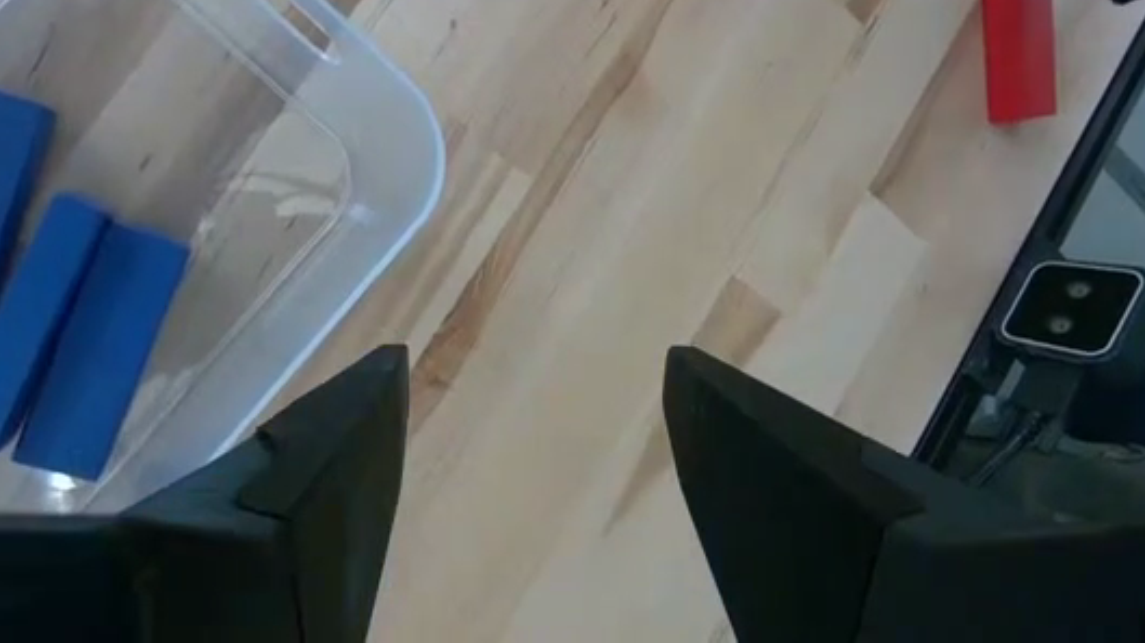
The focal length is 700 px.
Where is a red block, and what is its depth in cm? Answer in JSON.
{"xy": [1016, 3], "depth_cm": 32.1}
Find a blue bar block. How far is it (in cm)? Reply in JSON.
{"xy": [137, 271], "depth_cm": 20.9}
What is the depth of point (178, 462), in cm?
23.4
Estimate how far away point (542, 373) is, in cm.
27.3
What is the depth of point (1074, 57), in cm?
35.1
